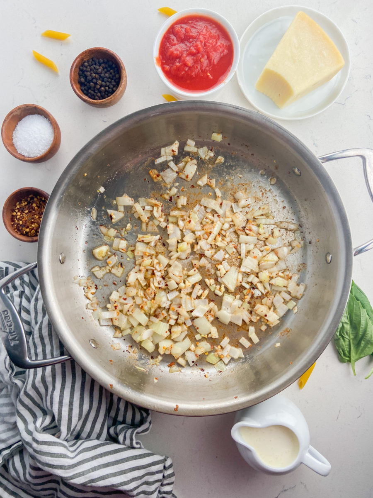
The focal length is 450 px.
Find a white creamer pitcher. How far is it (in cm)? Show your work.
Location: (276, 438)
Edge pixels: (236, 413), (329, 471)
Size in the image = sqrt((329 - 236)**2 + (471 - 413)**2) = 110 px
Physical size ~ 11.3 cm
Distance = focal length * physical size / size in the image = 450 * 11.3 / 110 = 46.2 cm
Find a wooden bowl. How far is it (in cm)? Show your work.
Location: (99, 55)
Edge pixels: (85, 50), (112, 104)
Size in the image = sqrt((112 - 85)**2 + (104 - 50)**2) = 60 px
Physical size ~ 6.6 cm
Distance = focal length * physical size / size in the image = 450 * 6.6 / 60 = 49.5 cm
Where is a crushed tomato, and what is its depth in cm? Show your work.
Location: (195, 52)
Edge pixels: (189, 90), (202, 15)
Size in the image = sqrt((202 - 189)**2 + (90 - 15)**2) = 76 px
Physical size ~ 8.1 cm
Distance = focal length * physical size / size in the image = 450 * 8.1 / 76 = 48.0 cm
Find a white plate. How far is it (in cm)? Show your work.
Location: (266, 47)
Edge pixels: (254, 20), (321, 110)
Size in the image = sqrt((321 - 254)**2 + (110 - 20)**2) = 112 px
Physical size ~ 13.0 cm
Distance = focal length * physical size / size in the image = 450 * 13.0 / 112 = 52.2 cm
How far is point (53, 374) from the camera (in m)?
0.485
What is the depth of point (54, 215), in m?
0.469
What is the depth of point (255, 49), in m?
0.517
